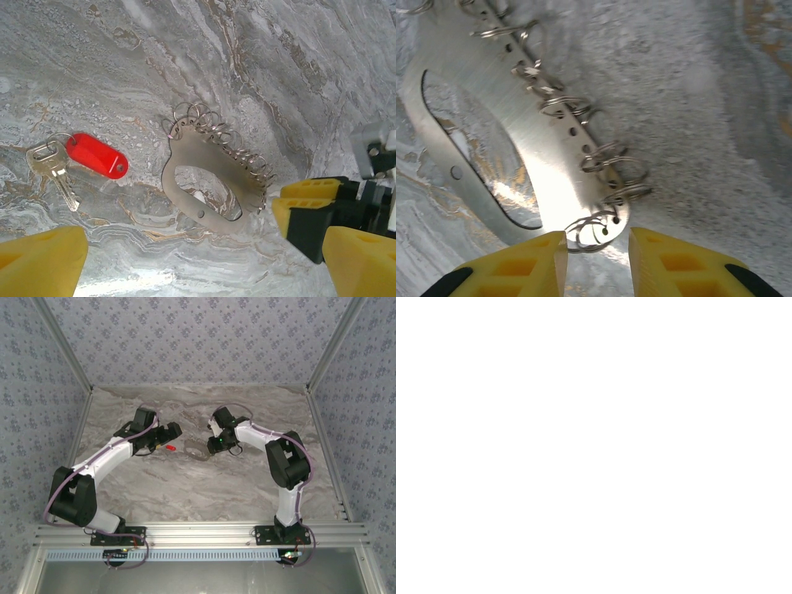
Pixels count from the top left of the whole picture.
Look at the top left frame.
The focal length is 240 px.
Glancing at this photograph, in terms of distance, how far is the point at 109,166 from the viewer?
189 mm

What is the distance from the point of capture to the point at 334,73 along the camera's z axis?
389 millimetres

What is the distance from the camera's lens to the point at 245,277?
286 mm

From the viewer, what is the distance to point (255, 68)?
0.934 feet

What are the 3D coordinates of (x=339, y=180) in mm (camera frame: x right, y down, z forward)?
(145, 33, 252)

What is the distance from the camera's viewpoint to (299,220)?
0.731ft

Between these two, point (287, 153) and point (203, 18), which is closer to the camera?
point (203, 18)

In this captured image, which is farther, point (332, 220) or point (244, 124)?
point (244, 124)

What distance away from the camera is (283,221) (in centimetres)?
24.0

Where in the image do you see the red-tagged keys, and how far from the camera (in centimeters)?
[80,154], 17.6 centimeters

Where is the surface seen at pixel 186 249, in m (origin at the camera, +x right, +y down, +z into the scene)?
(-0.014, 0.098, 0.238)

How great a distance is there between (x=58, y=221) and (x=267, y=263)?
251 mm

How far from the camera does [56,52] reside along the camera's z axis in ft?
0.556

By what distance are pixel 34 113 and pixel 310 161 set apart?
1.115 feet

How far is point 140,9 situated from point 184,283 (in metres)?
0.255

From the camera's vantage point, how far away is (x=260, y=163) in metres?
0.295

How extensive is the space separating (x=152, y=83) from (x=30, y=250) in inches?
6.53

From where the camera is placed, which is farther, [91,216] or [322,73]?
[322,73]
